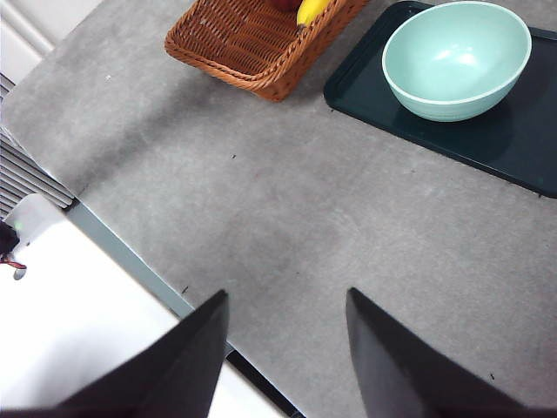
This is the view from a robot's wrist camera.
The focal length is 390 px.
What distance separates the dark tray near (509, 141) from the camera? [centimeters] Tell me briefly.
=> Depth: 34.5 centimetres.
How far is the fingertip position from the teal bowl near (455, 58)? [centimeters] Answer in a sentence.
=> That's about 36.2 centimetres.
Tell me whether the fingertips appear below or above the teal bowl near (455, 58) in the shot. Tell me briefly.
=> The fingertips appear below the teal bowl near (455, 58) in the shot.
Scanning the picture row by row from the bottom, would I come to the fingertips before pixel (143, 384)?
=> No.
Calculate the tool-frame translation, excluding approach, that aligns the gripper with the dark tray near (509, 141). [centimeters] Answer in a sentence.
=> Translate 19.5 centimetres to the right and 0.1 centimetres up.
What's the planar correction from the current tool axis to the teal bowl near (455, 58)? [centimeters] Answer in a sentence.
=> The in-plane displacement from the gripper axis to the teal bowl near (455, 58) amounts to 16.8 centimetres to the right and 6.8 centimetres up.
